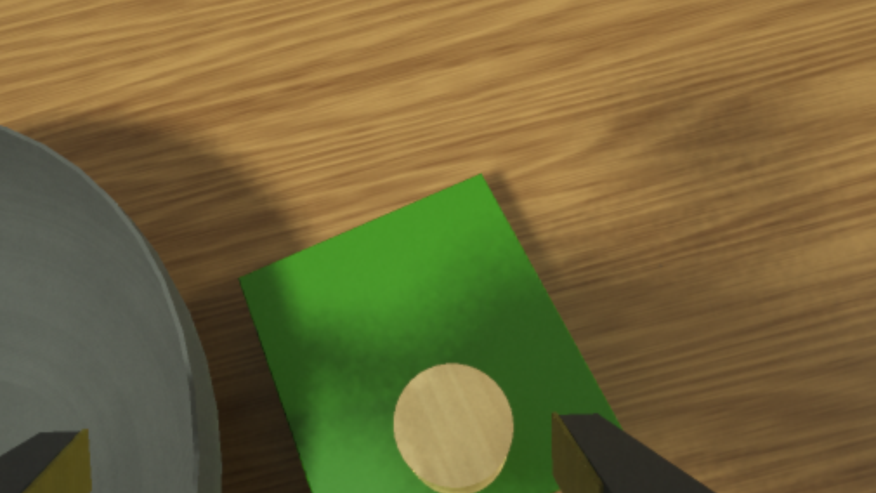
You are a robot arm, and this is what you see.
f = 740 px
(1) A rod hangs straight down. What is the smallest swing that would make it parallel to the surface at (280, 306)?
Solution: 90°.
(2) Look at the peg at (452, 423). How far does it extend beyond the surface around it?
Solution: 3 cm.
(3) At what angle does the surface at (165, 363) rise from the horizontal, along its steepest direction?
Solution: 45°.
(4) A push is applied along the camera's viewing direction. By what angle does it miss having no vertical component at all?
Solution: 69°.
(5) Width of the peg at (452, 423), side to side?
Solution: 3 cm.
